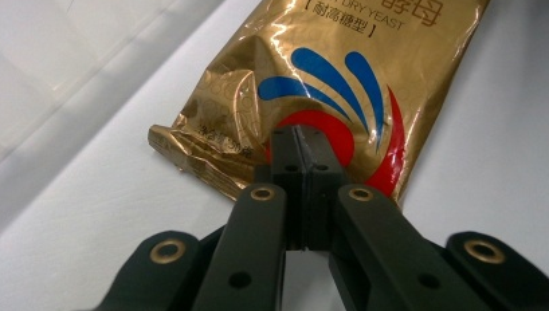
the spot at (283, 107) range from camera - 10 centimetres.
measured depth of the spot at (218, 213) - 11 centimetres.
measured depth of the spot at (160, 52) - 15 centimetres.
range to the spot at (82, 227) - 10 centimetres.
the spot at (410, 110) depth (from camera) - 10 centimetres.
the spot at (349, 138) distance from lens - 10 centimetres.
